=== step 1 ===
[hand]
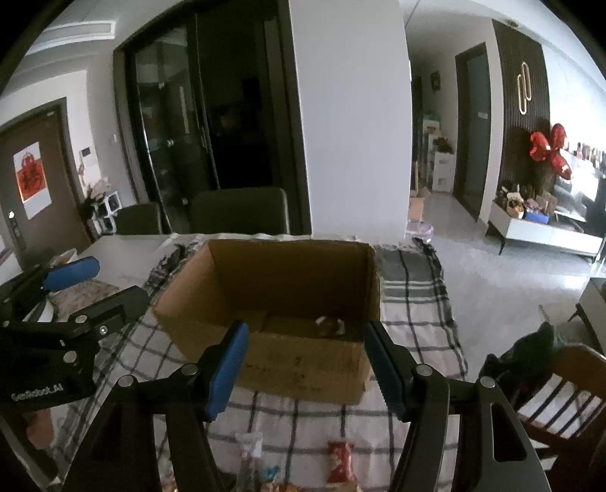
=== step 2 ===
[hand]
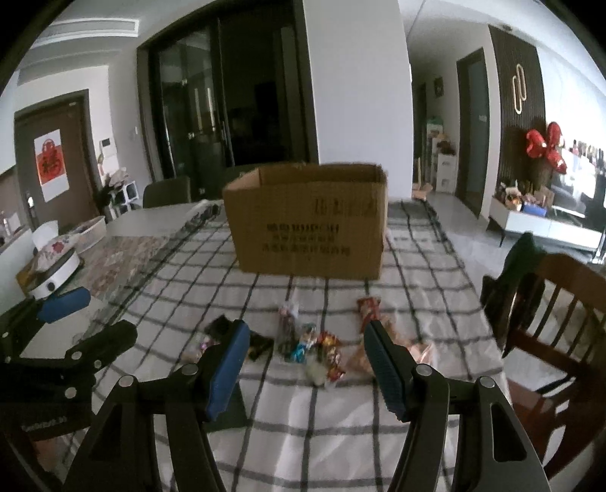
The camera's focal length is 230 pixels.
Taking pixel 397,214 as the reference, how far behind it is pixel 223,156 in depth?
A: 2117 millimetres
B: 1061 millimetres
B
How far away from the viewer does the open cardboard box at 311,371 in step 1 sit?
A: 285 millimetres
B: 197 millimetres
B
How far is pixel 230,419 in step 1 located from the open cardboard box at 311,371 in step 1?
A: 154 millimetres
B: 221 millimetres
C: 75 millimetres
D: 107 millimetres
A
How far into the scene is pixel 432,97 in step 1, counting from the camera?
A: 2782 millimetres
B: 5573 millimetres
A
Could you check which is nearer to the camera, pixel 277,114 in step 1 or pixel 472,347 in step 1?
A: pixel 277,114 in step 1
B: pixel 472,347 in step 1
B
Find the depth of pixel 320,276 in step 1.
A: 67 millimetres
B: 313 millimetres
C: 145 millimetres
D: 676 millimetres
B
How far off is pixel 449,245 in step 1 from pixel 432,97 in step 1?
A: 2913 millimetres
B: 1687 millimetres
A
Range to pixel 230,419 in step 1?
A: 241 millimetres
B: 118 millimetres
A
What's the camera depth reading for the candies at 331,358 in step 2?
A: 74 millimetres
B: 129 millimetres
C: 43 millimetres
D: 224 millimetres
D
